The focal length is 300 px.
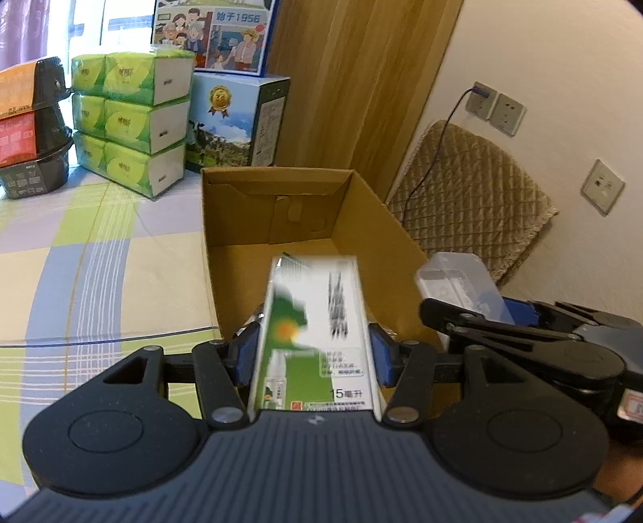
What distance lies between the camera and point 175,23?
14.14 inches

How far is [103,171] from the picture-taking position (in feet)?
1.496

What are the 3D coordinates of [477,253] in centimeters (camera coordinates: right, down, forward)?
(37.6, -0.6, 63.2)

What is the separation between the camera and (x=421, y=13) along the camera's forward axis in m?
0.549

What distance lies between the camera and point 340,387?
113mm

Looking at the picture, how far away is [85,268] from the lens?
0.327m

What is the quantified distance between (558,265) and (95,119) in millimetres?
982

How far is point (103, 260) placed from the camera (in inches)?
13.60

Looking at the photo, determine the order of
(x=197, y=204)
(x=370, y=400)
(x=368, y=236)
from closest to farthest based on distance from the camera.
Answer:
(x=370, y=400) < (x=368, y=236) < (x=197, y=204)

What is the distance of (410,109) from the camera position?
77.4cm

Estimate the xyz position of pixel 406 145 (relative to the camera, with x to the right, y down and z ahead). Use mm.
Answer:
(284, -345, 869)

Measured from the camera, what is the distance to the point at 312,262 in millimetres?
165

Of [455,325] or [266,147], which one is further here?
[266,147]

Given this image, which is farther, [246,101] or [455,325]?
[246,101]

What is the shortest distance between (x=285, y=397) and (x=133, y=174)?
48.1cm

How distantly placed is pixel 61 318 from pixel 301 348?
338mm

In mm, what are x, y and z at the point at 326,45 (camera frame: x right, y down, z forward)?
(24, -467, 551)

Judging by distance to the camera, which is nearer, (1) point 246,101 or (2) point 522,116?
(1) point 246,101

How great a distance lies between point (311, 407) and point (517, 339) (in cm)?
9.2

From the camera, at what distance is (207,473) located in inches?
1.63

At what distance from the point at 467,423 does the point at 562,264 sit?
2.228 ft

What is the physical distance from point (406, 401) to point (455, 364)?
0.110 ft

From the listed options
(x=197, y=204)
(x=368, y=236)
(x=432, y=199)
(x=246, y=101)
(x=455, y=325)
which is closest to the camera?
(x=455, y=325)
